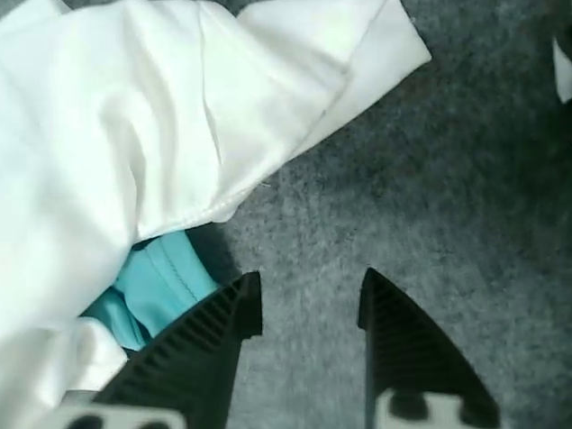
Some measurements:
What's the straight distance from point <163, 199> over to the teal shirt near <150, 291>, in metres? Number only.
0.044
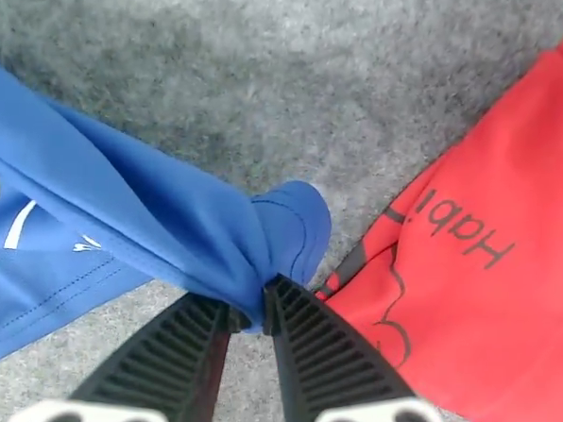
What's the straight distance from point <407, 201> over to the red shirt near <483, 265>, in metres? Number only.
0.045
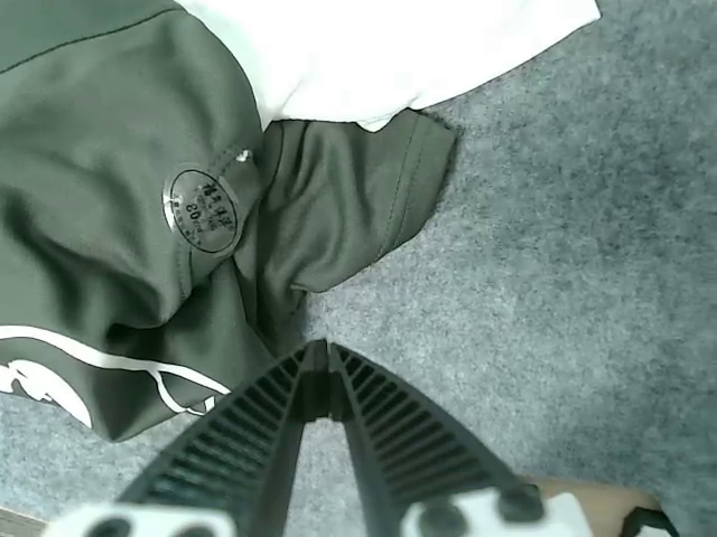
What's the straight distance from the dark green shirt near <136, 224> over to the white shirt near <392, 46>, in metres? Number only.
0.118
